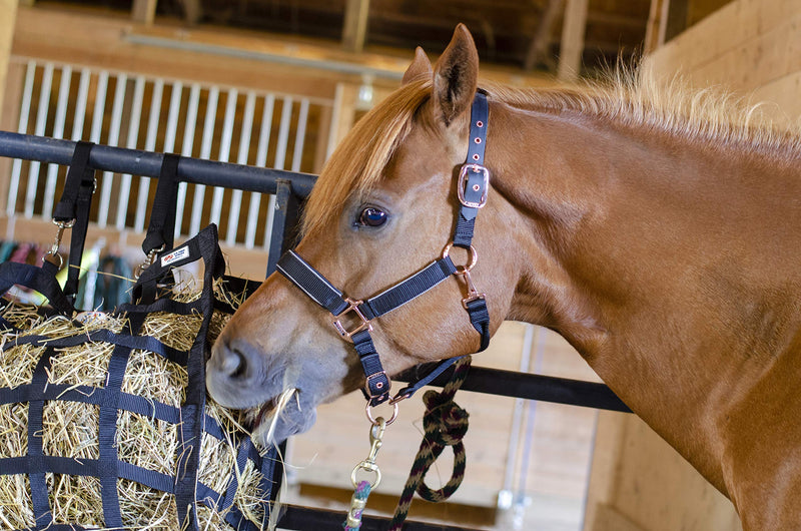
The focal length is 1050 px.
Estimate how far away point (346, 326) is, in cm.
141.6
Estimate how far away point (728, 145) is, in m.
1.465
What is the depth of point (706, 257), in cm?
141.5
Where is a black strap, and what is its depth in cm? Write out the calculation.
Pixel: (77, 211)
Edges: (71, 302), (81, 141)
Size in pixels = sqrt((81 - 71)**2 + (302 - 141)**2) = 161 px
Real size ~ 24.0 cm
Distance from the camera = focal length * real size / size in pixels = 1050 * 24.0 / 161 = 156.5 cm
